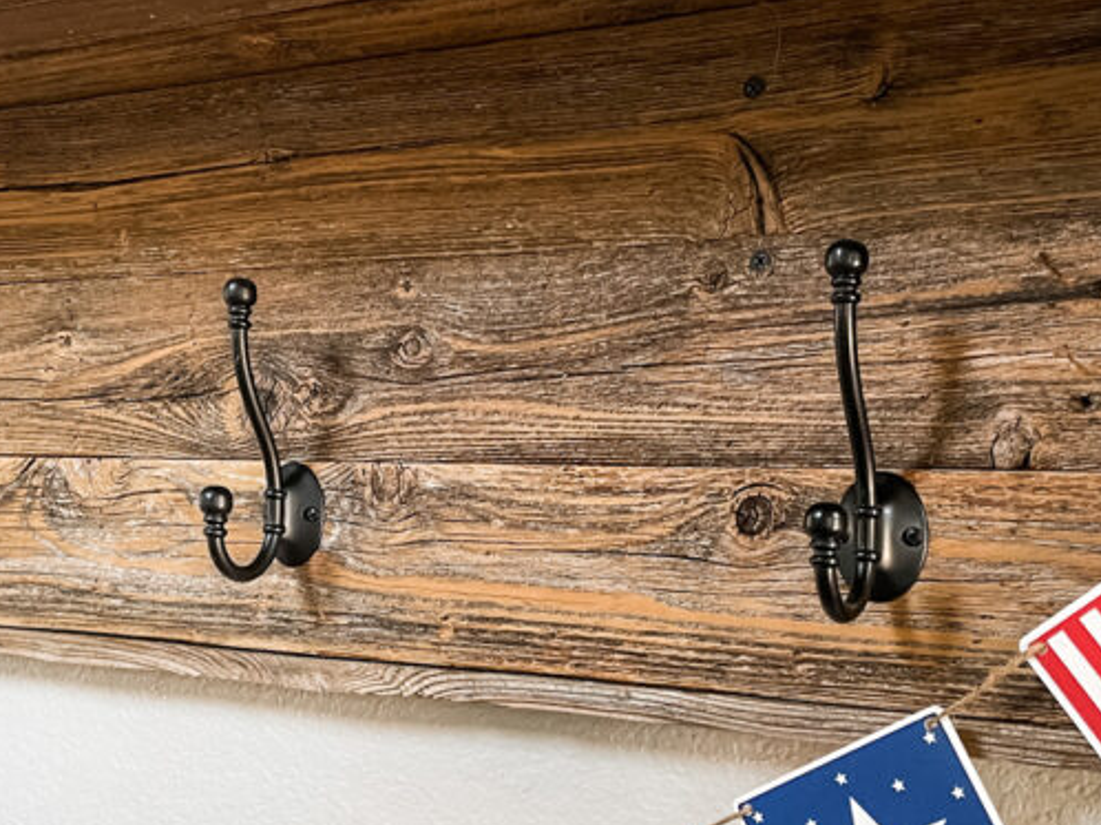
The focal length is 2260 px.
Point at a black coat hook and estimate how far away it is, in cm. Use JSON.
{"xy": [876, 498], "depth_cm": 84.8}
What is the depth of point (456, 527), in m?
0.977
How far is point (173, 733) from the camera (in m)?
1.113
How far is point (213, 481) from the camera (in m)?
1.042
